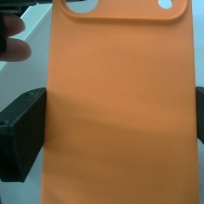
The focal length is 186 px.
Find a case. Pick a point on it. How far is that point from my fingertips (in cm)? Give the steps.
Where the fingertips would meet: at (121, 112), depth ≈ 11.2 cm
Case: at (120, 110), depth ≈ 8.8 cm
Forward = object depth - fingertip depth = 8.8 - 11.2 = -2.4 cm
Right of the fingertips ≈ -0.2 cm
Down from the fingertips ≈ -0.2 cm
Total distance = sqrt(forward^2 + right^2 + down^2) = sqrt((-2.4)^2 + (-0.2)^2 + (-0.2)^2) = 2.4 cm
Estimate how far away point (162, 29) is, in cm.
9.1
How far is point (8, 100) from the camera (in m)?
0.211
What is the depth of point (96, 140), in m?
0.087
